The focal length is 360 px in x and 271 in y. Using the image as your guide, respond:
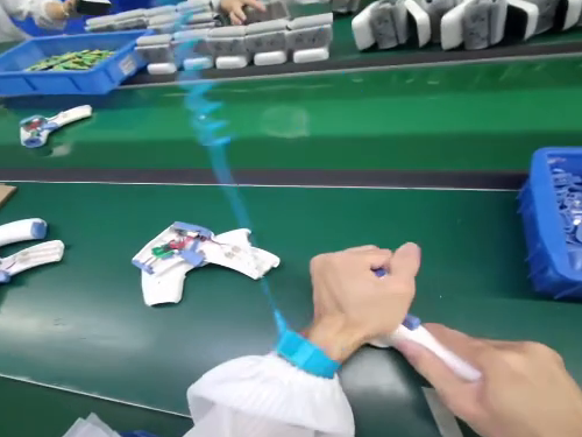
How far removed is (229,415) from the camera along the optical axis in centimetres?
22.6

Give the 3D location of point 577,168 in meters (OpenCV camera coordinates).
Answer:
(0.280, -0.063, 0.395)

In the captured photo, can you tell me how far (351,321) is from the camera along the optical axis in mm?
262

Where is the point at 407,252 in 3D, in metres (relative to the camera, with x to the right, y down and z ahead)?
(0.093, 0.038, 0.301)

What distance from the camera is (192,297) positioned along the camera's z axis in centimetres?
39.0

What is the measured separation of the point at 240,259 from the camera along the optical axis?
389 millimetres

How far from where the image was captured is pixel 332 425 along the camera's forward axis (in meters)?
0.227

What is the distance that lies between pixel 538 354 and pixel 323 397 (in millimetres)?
139

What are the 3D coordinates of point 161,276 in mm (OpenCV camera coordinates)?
(-144, 86, 385)

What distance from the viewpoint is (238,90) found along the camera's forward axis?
80.2 centimetres

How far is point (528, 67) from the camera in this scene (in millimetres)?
718

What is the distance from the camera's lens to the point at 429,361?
26.2 centimetres

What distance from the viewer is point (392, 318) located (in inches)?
10.48

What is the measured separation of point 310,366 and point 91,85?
2.565ft
